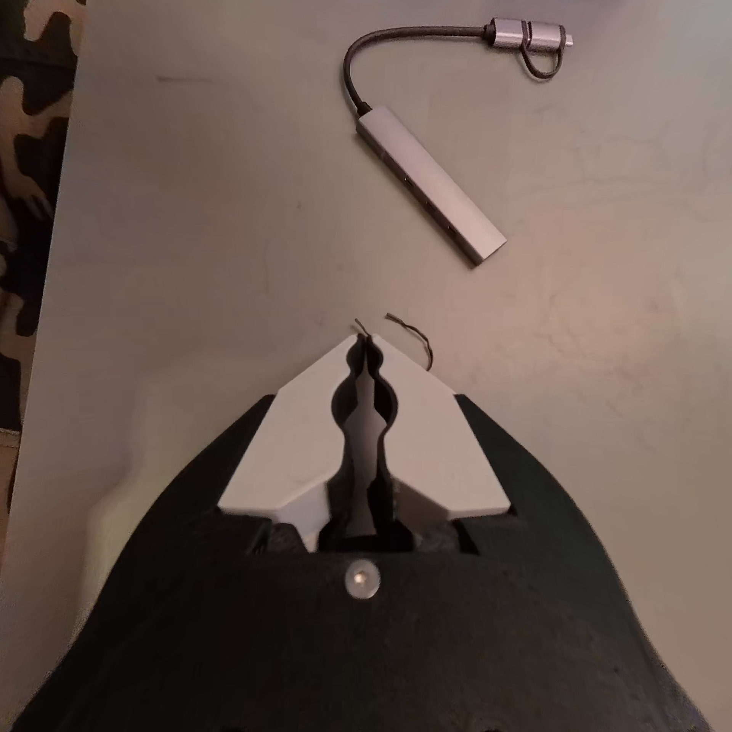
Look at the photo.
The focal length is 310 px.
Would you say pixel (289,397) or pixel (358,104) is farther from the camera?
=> pixel (358,104)
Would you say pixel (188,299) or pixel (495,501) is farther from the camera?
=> pixel (188,299)
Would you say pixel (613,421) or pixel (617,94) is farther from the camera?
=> pixel (617,94)
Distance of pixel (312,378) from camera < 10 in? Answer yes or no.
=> Yes.
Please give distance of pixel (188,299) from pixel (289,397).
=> Somewhere around 3.7 in.
